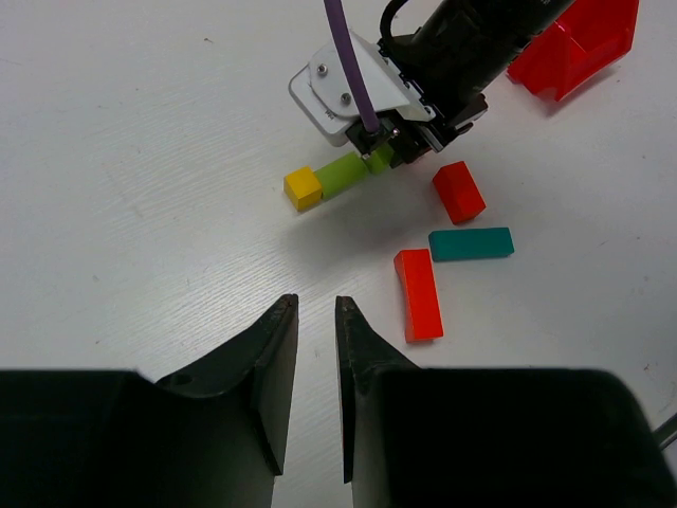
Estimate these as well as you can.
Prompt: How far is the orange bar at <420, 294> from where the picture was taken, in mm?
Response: approx. 343mm

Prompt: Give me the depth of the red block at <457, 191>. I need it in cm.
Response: approx. 37.8cm

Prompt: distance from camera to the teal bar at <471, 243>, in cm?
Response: approx. 37.6cm

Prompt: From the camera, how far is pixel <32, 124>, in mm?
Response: approx. 367mm

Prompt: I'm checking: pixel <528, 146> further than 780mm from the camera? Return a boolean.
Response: false

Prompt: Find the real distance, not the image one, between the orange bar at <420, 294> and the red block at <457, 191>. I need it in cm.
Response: approx. 10.6cm

